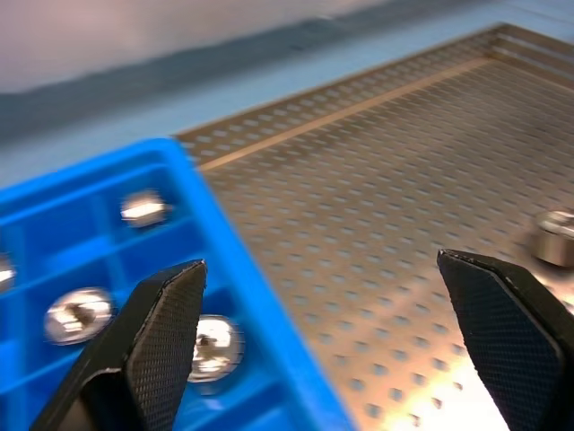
- Figure out the depth difference between pixel x=435, y=319 and the closer pixel x=499, y=406
[A] 0.647 m
[B] 0.169 m
[C] 0.330 m
- B
- distance camera pixel x=419, y=127
[A] 0.387 m
[B] 0.180 m
[C] 0.084 m
[D] 0.039 m
- A
- How far is pixel x=200, y=301 located from pixel x=435, y=319?
[A] 0.201 m
[B] 0.393 m
- A
- Tell me the distance from the viewpoint to pixel x=442, y=400.
[A] 0.885 m
[B] 0.104 m
[C] 0.212 m
[D] 0.433 m
- C
- From pixel x=499, y=406, how far is pixel x=442, y=400?
[A] 0.156 m
[B] 0.099 m
- A
- what is distance of pixel x=200, y=301 to the camera
[A] 0.100 m
[B] 0.053 m
[C] 0.028 m
- A
- Checking: how far is pixel x=480, y=250 from my camera right now?
[A] 0.440 m
[B] 0.686 m
[C] 0.282 m
- C
